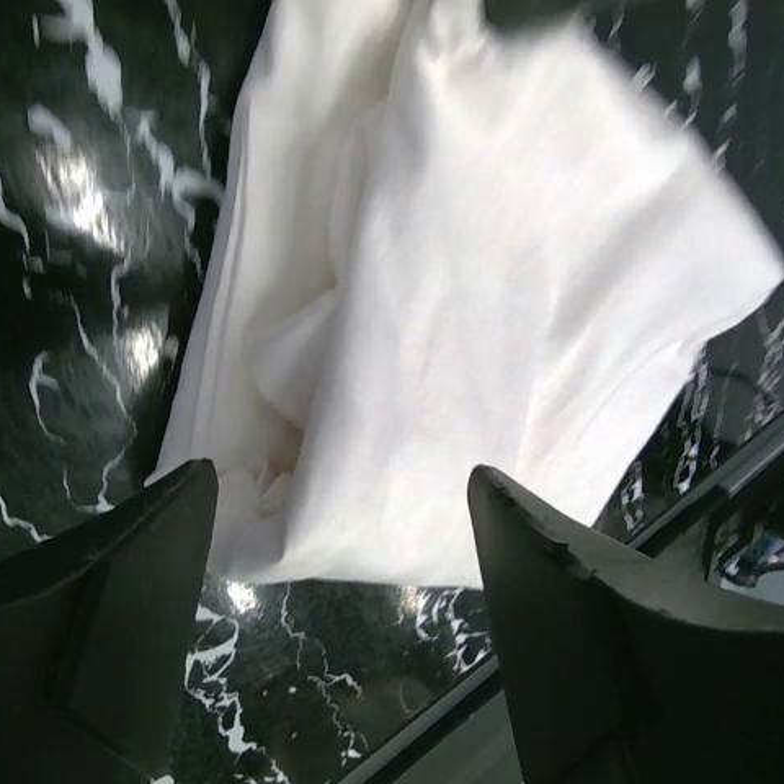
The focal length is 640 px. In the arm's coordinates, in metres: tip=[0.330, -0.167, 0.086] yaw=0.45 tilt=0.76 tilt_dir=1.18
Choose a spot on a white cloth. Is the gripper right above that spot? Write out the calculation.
White cloth: pixel (481, 260)
Spot straight below the gripper: (226, 395)
Error right in the picture ≈ 0.082 m
Error up in the picture ≈ 0.038 m
Picture right, in the arm's axes = (cos(yaw), sin(yaw)) = (cos(0.45), sin(0.45)) = (0.900, 0.435)
Picture up, in the arm's axes = (-sin(yaw), cos(yaw)) = (-0.435, 0.900)
Move = error right × picture right + error up × picture up = 0.082 × (0.900, 0.435) + 0.038 × (-0.435, 0.900) = (0.057, 0.070) m
New position = tip + move = (0.330, -0.167) + (0.057, 0.070) = (0.387, -0.097) m
Distance to move = √(0.057² + 0.070²) = 0.090 m
Lined up (within 0.02 m)? 0.090 ≥ 0.02, so no
